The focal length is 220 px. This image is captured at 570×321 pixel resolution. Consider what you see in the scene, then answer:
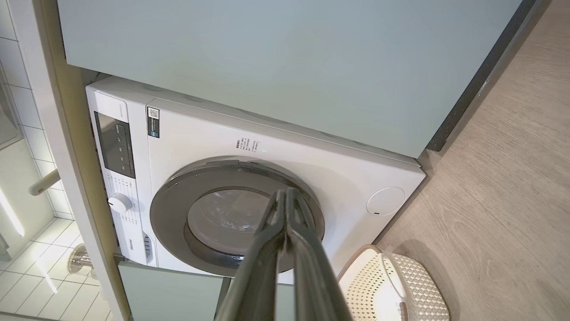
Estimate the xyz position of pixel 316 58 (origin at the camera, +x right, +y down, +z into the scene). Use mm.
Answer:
(60, -195, 418)

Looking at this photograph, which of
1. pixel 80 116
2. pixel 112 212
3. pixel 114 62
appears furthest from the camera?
pixel 112 212

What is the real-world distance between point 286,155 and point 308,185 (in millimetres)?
112

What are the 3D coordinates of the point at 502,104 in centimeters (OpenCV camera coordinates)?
(47.8, -12.0, 46.1)

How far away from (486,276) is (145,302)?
3.636 ft

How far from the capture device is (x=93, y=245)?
0.635 m

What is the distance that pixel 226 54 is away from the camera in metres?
0.408

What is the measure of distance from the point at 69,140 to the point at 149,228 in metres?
0.310

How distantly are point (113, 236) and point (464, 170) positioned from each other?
102.7cm

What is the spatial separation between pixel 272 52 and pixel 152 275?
0.819 meters

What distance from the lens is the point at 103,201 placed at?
2.014 ft

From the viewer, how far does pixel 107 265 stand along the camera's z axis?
27.46 inches

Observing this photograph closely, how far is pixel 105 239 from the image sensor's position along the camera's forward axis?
657 mm

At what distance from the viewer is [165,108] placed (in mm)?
452

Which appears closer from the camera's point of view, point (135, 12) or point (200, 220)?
point (135, 12)

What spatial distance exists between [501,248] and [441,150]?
0.891 feet

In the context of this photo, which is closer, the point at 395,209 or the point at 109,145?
the point at 109,145

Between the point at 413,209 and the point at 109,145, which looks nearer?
the point at 109,145

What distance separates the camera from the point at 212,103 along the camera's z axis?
1.566 feet

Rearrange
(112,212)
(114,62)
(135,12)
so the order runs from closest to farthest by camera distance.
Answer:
(135,12) → (114,62) → (112,212)

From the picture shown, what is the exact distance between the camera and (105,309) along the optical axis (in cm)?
94.6

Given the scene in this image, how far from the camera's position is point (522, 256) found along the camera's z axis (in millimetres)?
362

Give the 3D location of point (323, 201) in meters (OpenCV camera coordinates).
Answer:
(0.106, 0.119, 0.610)
